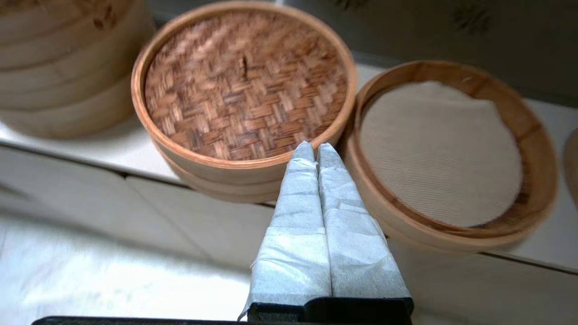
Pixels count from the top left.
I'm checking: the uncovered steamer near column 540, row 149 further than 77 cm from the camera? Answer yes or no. no
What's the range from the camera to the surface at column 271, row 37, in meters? 0.384 m
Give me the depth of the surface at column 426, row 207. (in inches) 14.2 in
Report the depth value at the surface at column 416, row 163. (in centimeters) 38.8 cm
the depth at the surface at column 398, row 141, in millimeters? 402 mm
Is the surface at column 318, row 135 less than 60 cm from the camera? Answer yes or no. yes
